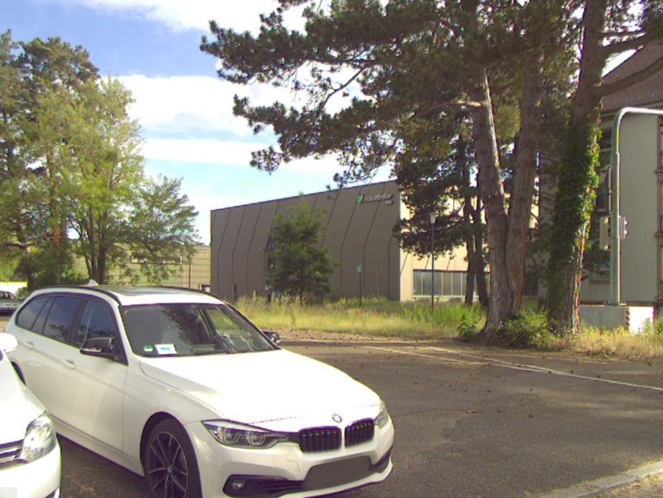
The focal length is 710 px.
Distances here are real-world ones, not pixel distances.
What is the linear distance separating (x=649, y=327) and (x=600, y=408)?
9.85m

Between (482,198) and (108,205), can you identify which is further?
(108,205)

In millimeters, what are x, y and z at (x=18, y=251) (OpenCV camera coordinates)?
(-22414, 153, 48171)

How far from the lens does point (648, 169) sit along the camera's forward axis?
146 ft

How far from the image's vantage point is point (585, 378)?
1168 centimetres

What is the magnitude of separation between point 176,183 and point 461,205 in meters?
18.2

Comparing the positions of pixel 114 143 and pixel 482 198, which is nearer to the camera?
pixel 482 198

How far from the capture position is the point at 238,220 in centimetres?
7296

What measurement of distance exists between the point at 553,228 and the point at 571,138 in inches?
83.8

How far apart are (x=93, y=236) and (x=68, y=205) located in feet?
15.3

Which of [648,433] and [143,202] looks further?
[143,202]

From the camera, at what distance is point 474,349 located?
15.4 meters

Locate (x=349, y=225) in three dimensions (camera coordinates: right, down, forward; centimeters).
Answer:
(132, -187, 6195)

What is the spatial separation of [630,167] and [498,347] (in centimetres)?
3299

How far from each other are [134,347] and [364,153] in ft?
28.2

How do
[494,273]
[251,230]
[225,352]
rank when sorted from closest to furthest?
[225,352]
[494,273]
[251,230]

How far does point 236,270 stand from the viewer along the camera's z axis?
73.8 m

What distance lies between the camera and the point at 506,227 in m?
18.3

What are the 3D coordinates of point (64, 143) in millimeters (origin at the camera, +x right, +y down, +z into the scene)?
(-15761, -5991, 40262)

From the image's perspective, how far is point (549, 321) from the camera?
18450 millimetres

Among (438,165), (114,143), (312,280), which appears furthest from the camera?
(438,165)

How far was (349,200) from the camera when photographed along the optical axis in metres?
62.3

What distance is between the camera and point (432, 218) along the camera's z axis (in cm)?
4473
